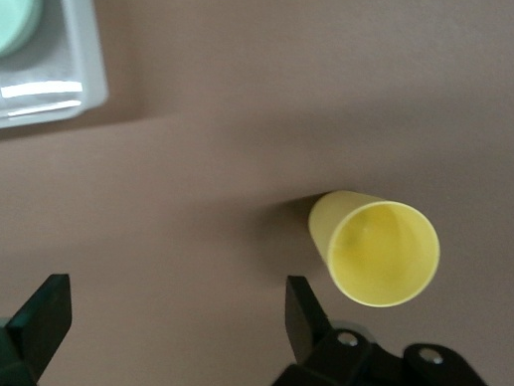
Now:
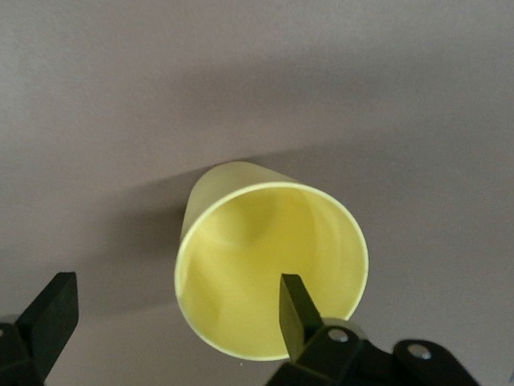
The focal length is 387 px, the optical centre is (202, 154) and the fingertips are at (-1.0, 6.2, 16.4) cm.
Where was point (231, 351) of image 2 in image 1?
[373, 304]
